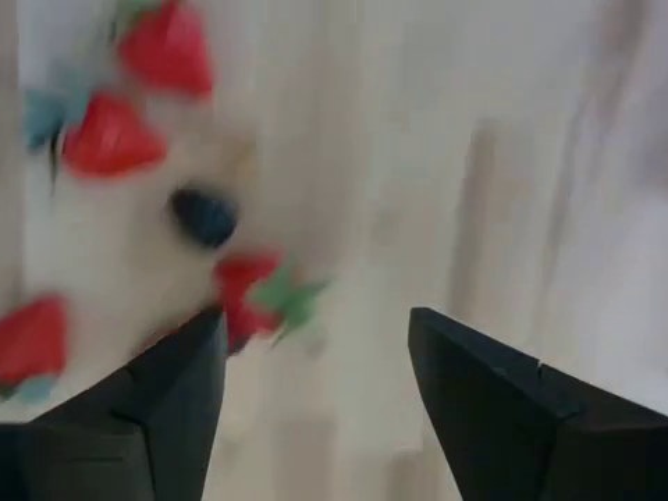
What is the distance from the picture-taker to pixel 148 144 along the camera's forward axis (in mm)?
167

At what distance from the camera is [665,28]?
212 millimetres

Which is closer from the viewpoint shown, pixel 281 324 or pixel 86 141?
pixel 86 141

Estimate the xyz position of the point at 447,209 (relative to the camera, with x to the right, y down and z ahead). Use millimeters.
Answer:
(49, -18, 207)

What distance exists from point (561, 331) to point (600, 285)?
1.12 inches

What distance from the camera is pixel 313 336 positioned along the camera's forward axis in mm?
205

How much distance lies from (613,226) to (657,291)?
0.04 m

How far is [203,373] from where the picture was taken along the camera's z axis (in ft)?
0.26

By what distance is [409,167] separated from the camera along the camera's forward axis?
0.655ft

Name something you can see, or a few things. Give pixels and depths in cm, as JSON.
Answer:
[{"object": "dark berry", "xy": [203, 216], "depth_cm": 17.9}]

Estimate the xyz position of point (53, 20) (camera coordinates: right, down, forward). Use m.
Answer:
(-0.104, -0.086, 0.158)

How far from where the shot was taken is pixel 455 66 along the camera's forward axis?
19.7cm

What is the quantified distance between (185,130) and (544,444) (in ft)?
0.53

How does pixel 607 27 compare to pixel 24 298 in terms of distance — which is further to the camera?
pixel 607 27

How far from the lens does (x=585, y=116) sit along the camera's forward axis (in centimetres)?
21.4

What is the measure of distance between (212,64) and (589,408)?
0.17 meters

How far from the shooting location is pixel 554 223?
21.9cm

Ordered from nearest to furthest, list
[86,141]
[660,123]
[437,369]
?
1. [437,369]
2. [86,141]
3. [660,123]
